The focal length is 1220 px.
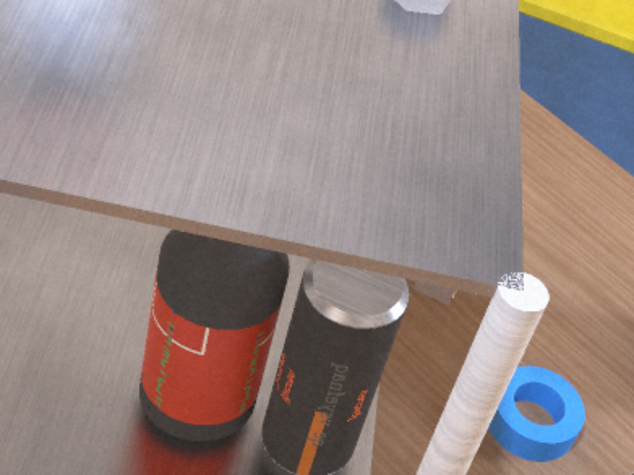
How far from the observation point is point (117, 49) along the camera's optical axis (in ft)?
1.478

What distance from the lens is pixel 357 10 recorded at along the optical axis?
1.637ft

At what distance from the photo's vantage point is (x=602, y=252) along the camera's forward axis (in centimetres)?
85.2

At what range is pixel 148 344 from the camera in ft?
2.137

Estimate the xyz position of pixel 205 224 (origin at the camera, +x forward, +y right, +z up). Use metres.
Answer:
(0.397, -0.036, 0.004)

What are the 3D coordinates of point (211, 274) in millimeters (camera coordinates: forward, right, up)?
(592, -50, -18)

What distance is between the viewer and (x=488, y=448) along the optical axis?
71.2 centimetres

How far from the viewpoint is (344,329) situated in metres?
0.579

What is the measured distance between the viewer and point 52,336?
704 mm

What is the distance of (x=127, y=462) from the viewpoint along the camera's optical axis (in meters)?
0.655

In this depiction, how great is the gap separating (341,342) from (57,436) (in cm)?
17.4

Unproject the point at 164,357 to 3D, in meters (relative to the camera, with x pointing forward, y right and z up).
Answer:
(0.636, -0.078, -0.062)

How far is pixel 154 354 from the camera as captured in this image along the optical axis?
64.3 centimetres
